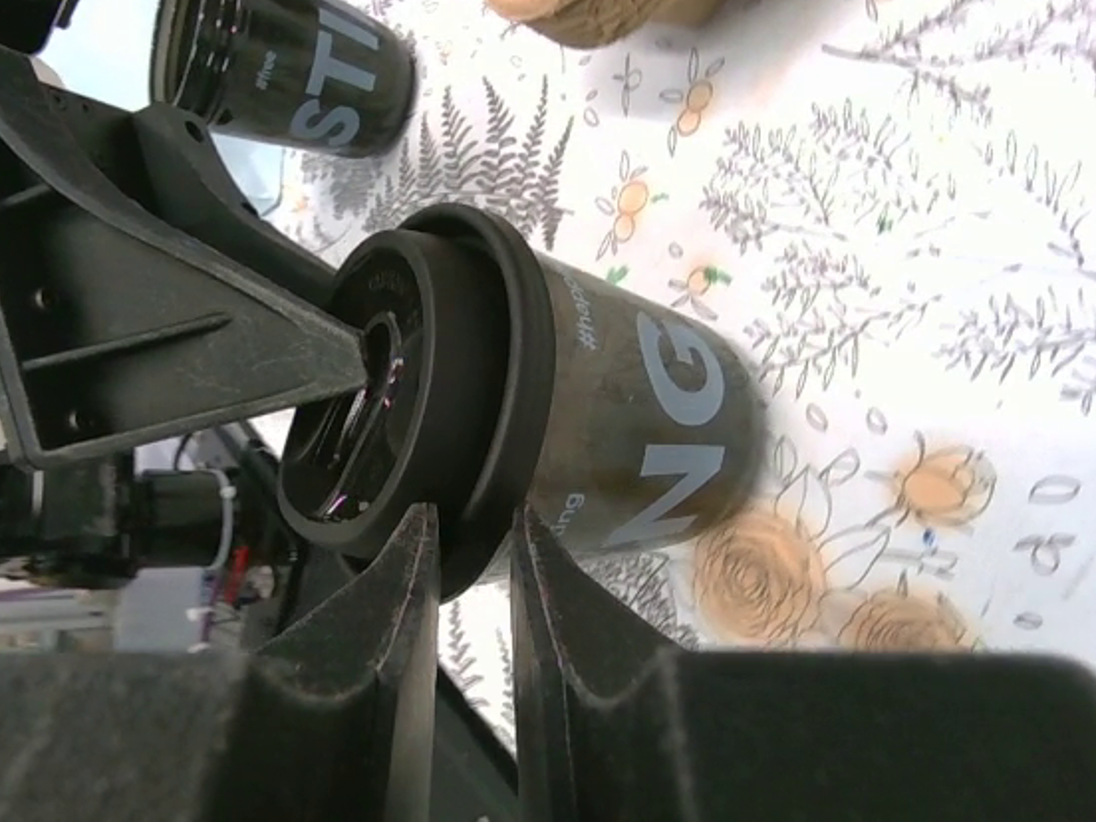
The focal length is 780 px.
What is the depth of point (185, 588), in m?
0.60
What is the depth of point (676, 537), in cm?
20.7
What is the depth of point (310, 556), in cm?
43.4
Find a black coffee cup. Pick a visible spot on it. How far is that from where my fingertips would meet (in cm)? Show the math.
Where the fingertips would meet: at (479, 524), depth ~ 14.9 cm
Black coffee cup: at (259, 52), depth ~ 32.4 cm
Ahead = object depth - fingertip depth = 32.4 - 14.9 = 17.5 cm
Right of the fingertips ~ -9.4 cm
Down from the fingertips ~ -17.4 cm
Distance = sqrt(ahead**2 + right**2 + down**2) = sqrt(17.5**2 + (-9.4)**2 + (-17.4)**2) = 26.4 cm
